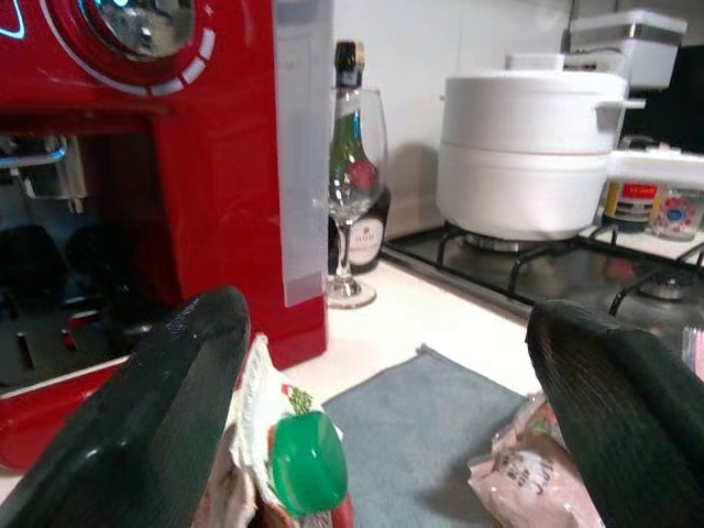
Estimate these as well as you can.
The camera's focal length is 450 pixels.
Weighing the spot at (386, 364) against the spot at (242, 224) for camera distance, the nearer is the spot at (242, 224).
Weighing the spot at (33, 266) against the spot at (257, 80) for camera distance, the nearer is the spot at (257, 80).
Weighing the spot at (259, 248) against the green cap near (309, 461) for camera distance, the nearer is the green cap near (309, 461).
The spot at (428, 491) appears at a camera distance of 23.6 cm.
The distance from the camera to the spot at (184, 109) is 23.3 cm.
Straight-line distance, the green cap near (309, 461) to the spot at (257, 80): 20.5 cm.
